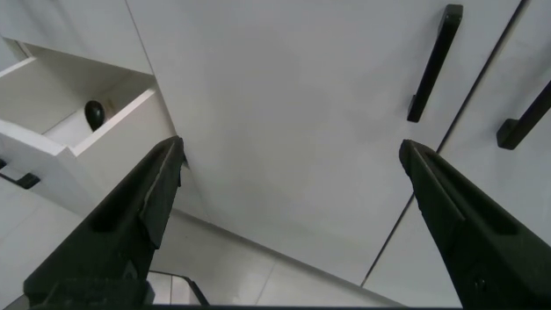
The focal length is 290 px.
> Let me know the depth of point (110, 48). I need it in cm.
~43.2 cm
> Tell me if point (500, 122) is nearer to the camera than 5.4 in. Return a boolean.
False
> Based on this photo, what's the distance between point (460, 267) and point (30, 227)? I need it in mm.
~1165 mm
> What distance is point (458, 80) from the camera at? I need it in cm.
~26.7 cm
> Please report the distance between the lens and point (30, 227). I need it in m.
~0.888 m
